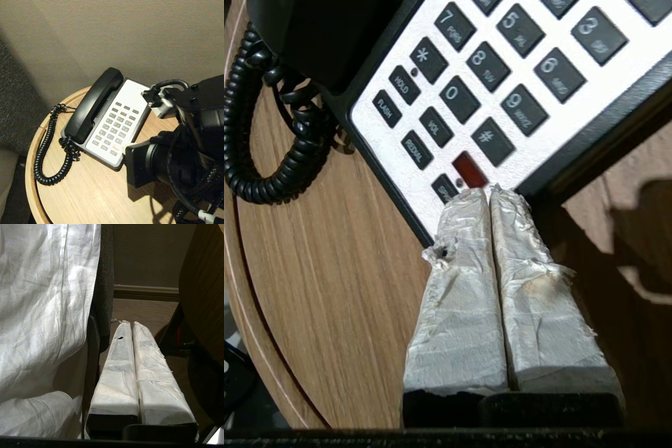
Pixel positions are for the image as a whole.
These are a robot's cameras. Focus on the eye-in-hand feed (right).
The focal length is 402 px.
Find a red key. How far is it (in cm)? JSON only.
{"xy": [469, 169], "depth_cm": 14.6}
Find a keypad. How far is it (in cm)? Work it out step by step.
Pixel: (488, 75)
Endpoints: (474, 51), (501, 82)
Apparent size = sqrt((501 - 474)**2 + (82 - 51)**2) = 41 px
Real size ~ 1.5 cm
Depth = focal length * real size / apparent size = 402 * 1.5 / 41 = 14.7 cm
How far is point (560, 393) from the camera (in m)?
0.066
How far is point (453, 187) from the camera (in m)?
0.151
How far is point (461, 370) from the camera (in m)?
0.072
